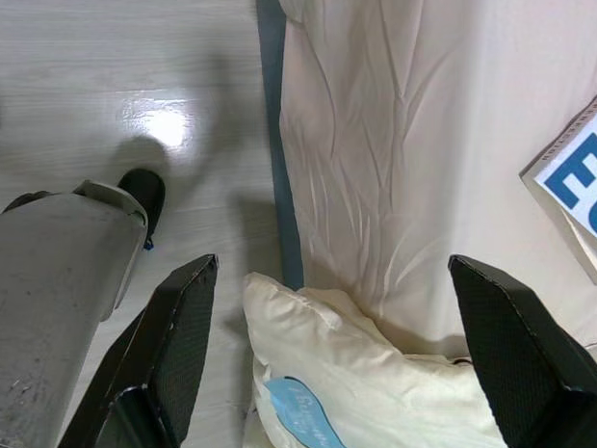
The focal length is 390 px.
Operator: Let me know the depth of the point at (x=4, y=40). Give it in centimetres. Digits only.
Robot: 50.9
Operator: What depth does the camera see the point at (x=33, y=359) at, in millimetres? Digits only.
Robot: 121
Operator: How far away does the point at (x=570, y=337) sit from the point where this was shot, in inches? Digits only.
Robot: 3.0
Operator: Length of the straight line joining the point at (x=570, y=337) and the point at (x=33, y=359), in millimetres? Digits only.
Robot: 144
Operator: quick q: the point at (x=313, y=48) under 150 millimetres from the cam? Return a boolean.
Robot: False
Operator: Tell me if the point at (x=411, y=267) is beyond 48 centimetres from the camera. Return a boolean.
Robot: False
